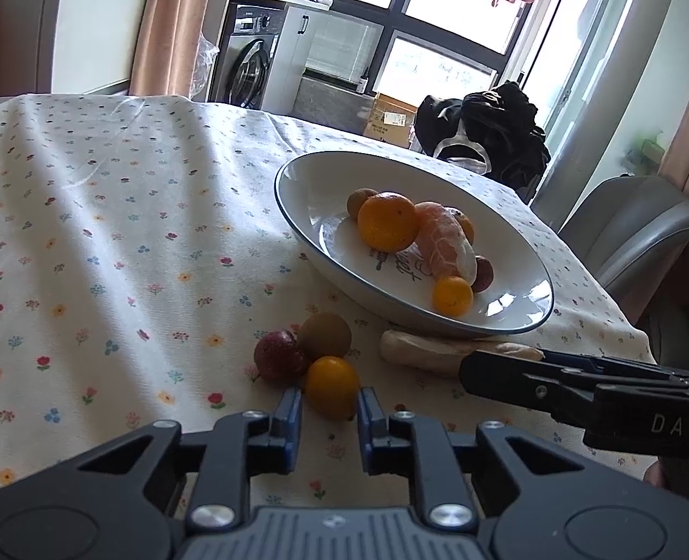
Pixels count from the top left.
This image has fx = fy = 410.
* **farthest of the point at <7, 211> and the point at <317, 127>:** The point at <317, 127>.
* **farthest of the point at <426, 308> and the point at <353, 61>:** The point at <353, 61>.
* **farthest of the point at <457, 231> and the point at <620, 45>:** The point at <620, 45>.
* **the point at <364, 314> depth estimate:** 238 millimetres.
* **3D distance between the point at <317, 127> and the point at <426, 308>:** 330 millimetres.
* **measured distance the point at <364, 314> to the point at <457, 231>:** 87 millimetres.
